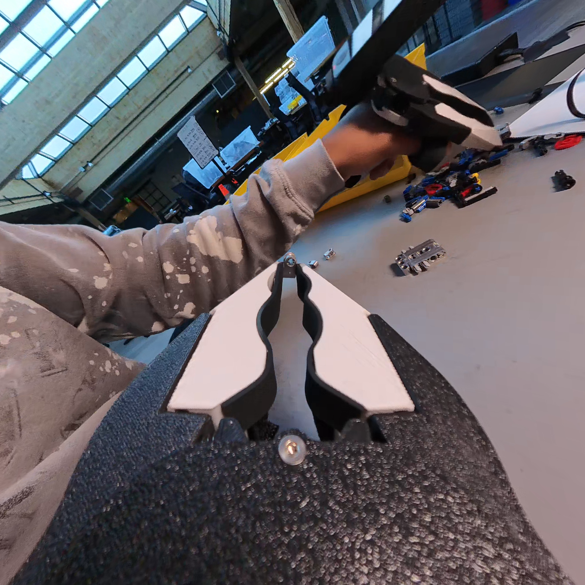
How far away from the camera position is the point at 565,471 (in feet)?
0.339

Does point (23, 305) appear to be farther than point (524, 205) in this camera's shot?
Yes

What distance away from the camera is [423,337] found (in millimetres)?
181

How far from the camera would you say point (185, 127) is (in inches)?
79.57

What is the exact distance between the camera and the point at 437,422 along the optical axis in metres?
0.061

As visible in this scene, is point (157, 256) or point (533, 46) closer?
point (157, 256)

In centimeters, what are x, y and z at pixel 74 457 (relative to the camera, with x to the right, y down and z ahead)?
(-17.1, 12.9, 19.2)

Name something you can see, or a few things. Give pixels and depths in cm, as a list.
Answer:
- grey frame assembly (419, 256): 22.8 cm
- grey speckled sleeve (221, 240): 30.2 cm

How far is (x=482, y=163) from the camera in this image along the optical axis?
0.266 meters

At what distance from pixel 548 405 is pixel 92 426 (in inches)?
12.48

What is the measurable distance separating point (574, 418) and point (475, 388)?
0.123ft

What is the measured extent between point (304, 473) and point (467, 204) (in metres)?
0.288

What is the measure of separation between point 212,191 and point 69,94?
3200mm

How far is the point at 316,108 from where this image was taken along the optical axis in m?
3.034

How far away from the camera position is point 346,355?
0.079 metres

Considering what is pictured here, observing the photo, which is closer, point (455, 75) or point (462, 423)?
point (462, 423)

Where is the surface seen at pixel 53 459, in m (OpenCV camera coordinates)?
(-0.180, 0.126, 0.185)

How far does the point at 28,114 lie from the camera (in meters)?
3.828
